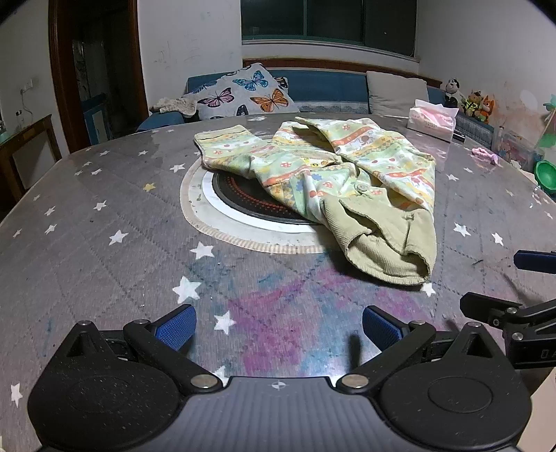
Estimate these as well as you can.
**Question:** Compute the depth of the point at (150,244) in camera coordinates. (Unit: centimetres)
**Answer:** About 22.8 cm.

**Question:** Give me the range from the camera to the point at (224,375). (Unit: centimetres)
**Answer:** About 14.0 cm.

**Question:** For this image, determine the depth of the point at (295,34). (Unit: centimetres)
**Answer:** About 198.6 cm.

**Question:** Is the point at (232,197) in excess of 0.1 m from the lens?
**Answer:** Yes.

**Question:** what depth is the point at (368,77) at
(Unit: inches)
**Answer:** About 64.6 in.

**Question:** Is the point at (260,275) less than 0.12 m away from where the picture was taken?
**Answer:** No.

